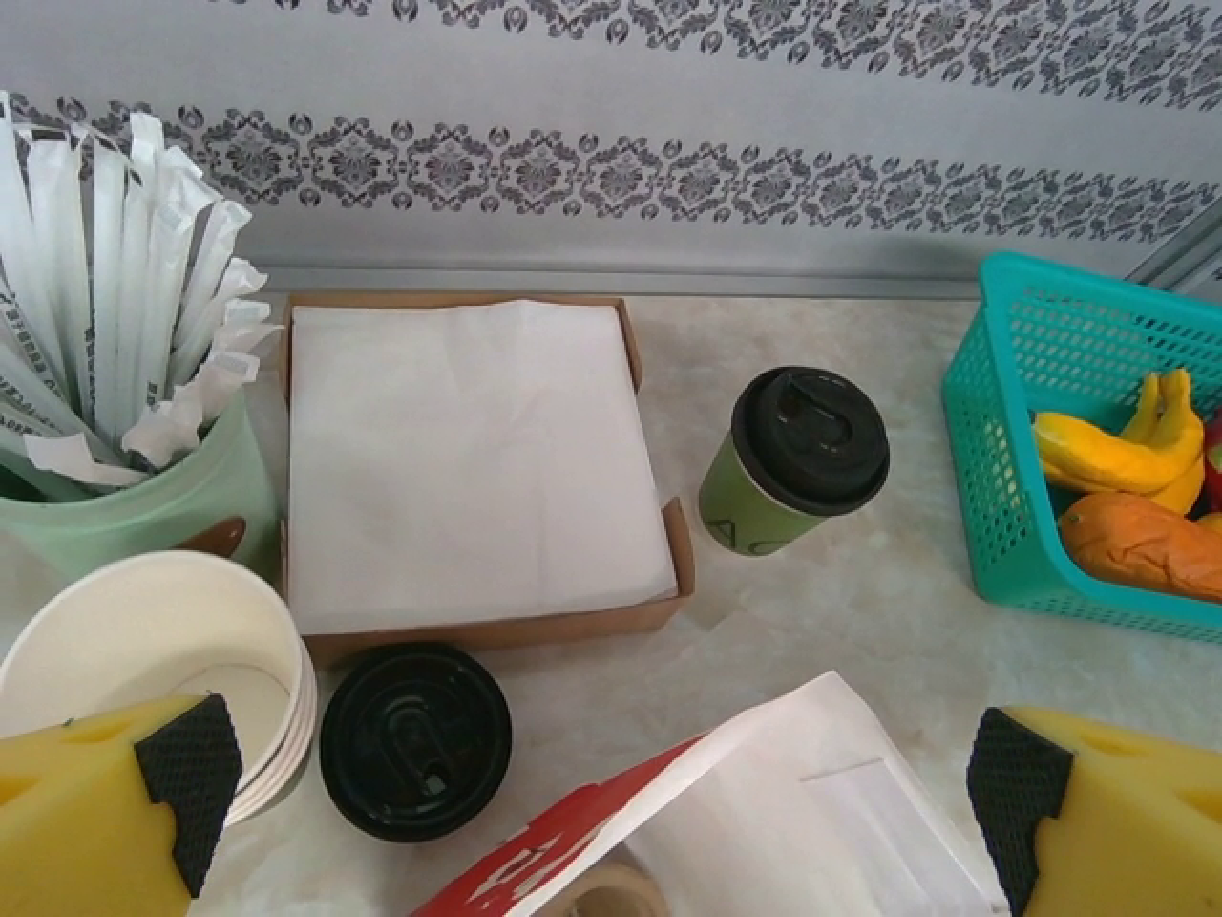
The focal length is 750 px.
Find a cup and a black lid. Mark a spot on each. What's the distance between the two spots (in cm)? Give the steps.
Cup: at (804, 457), depth ≈ 38.1 cm
Black lid: at (417, 734), depth ≈ 37.1 cm
Gap across the image ≈ 23.8 cm
Depth gap = 38.1 - 37.1 = 1.0 cm
Total distance = √(gap across the image² + depth gap²) = √(23.8² + 1.0²) = 23.8 cm
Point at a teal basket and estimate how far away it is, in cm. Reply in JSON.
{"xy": [1062, 339], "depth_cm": 57.5}
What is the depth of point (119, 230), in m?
0.28
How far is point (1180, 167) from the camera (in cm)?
62.8
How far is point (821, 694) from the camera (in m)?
0.17
